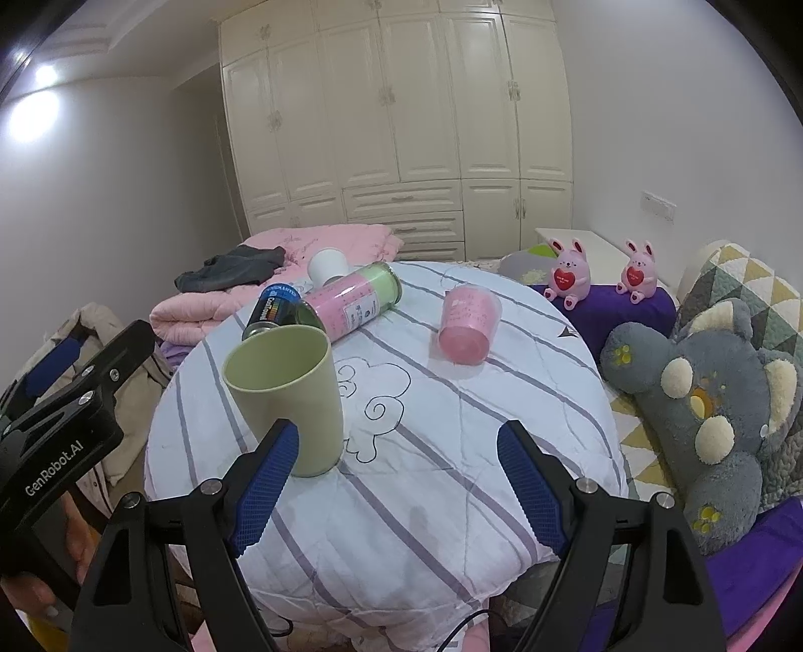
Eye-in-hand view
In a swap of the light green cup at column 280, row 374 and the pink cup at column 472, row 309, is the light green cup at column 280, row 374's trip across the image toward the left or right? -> right
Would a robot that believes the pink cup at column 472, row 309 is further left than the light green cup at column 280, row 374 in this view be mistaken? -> yes
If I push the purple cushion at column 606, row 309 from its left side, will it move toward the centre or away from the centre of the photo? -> away from the centre
